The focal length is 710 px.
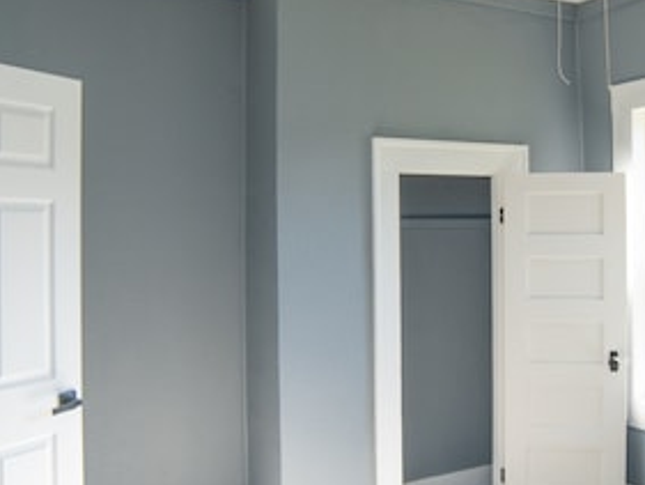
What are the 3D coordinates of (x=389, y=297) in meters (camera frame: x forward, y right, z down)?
(3.52, 0.35, 0.27)

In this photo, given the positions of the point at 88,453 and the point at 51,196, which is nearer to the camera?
the point at 51,196

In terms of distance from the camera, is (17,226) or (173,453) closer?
(17,226)

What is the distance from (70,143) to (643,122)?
114 inches

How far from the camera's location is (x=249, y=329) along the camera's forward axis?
3752 millimetres

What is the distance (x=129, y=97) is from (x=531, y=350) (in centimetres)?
245

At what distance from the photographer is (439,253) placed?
4288 millimetres

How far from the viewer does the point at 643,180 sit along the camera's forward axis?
369 centimetres

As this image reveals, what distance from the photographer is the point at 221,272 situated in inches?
147

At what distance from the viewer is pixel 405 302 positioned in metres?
4.23

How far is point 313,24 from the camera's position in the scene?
3374 millimetres

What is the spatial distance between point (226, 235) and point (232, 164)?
37 cm

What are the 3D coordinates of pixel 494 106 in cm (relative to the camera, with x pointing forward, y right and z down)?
(385, 98, -77)

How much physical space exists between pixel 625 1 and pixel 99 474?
144 inches

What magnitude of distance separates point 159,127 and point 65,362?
1.32m

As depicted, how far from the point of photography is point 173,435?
3.67m

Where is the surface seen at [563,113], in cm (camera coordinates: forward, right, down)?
(404, 145, -77)

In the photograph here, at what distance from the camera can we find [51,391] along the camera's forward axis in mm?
2729

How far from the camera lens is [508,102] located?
389 centimetres

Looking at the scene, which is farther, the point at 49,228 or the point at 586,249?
the point at 586,249

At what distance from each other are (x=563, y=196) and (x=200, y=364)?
2.10 meters
